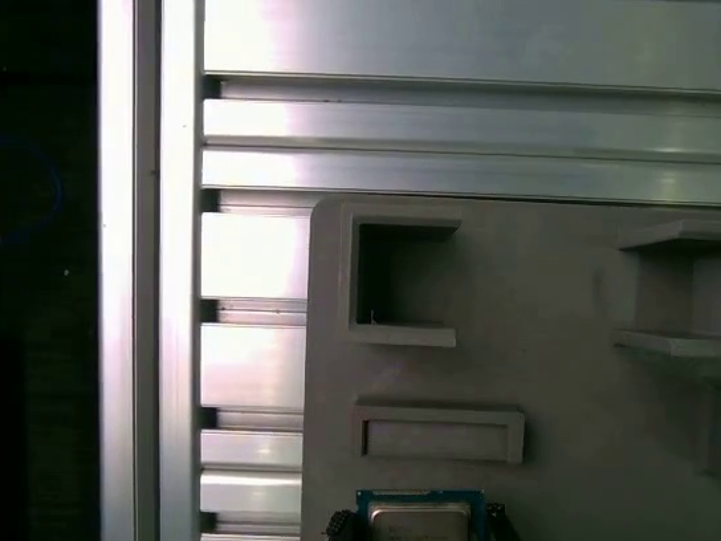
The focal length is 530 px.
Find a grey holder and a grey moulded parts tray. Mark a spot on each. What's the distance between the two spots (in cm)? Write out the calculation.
Grey holder: pixel (712, 291), depth: about 16.7 cm
Grey moulded parts tray: pixel (509, 301), depth: about 18.2 cm
Gap across the image: about 6.2 cm
Depth gap = 18.2 - 16.7 = 1.5 cm
Straight-line distance = sqrt(gap across the image^2 + depth gap^2) = sqrt(6.2^2 + 1.5^2) = 6.4 cm
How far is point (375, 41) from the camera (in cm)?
18.4
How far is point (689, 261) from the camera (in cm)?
17.7
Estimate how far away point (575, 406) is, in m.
0.185
